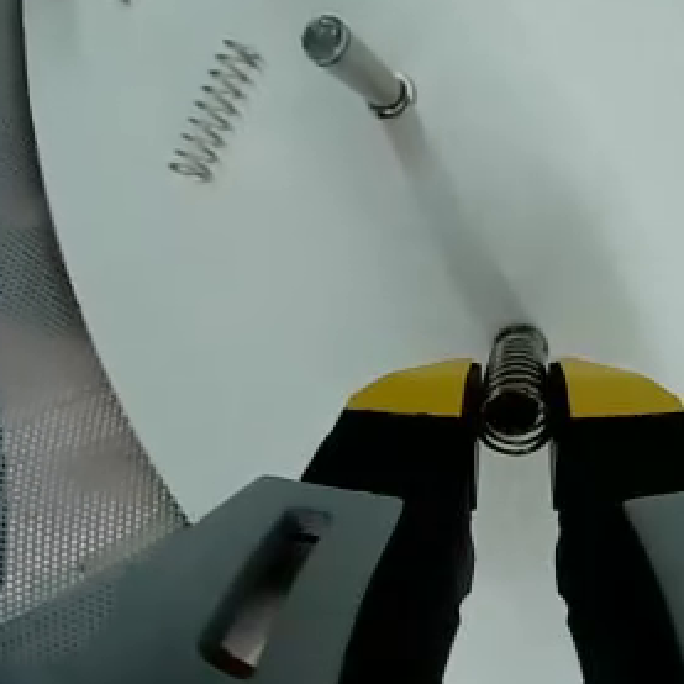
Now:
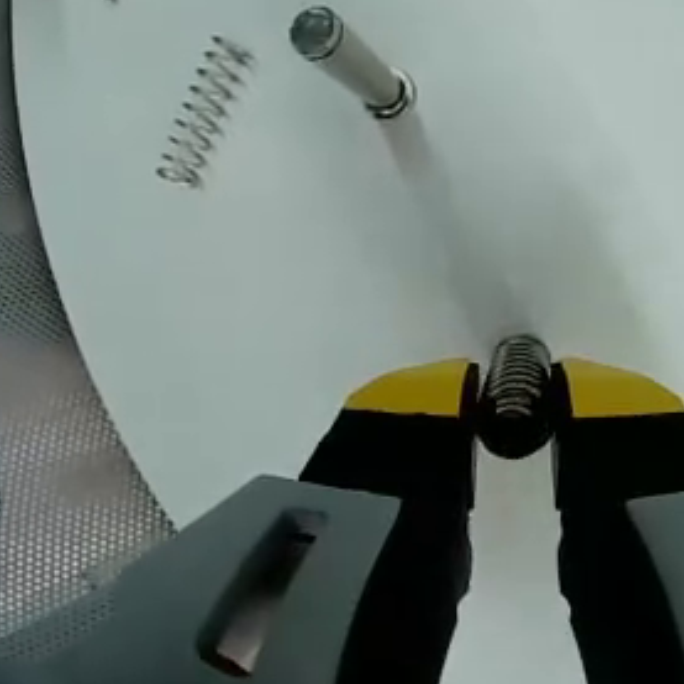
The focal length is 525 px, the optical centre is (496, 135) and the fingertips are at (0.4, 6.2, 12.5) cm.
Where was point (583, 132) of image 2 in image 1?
[578, 135]
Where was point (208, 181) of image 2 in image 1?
[219, 177]
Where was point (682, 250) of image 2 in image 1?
[672, 249]
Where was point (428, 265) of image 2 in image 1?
[429, 262]
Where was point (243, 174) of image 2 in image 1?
[252, 171]
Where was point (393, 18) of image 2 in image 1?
[395, 21]
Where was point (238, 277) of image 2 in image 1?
[249, 269]
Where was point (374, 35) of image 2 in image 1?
[377, 39]
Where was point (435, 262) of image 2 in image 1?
[436, 260]
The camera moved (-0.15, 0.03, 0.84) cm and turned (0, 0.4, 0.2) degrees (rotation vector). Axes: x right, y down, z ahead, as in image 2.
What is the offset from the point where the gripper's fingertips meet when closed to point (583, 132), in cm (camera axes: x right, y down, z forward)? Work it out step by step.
In image 1: (578, 135)
Lens distortion: small
Without the rotation = (578, 135) rotated by (0, -0.4, -0.2) degrees = (574, 135)
Shift in x = 574 - 583 = -9 px, too small to triangulate
Depth by eye ≈ 15.5 cm
Right of the camera = (x - centre x) · depth / focal length = (583 - 496) · 15.5 / 525 = 2.6 cm
Down from the camera = (y - centre y) · depth / focal length = (132 - 135) · 15.5 / 525 = -0.1 cm
From the fingertips = (right, down, depth) - fingertips = (2.6, -0.1, 15.5) - (0.4, 6.2, 12.5) = (2.2, -6.3, 3.0) cm
Between the fingers? no
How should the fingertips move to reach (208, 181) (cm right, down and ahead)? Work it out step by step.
In image 1: (219, 177)
Lens distortion: too large to triangulate
Depth by eye ≈ 16.2 cm
Right of the camera ≈ -10.0 cm
Down from the camera ≈ 1.6 cm
From the fingertips = (right, down, depth) - fingertips = (-10.0, 1.6, 16.2) - (0.4, 6.2, 12.5) = (-10.4, -4.6, 3.7) cm
Between the fingers? no
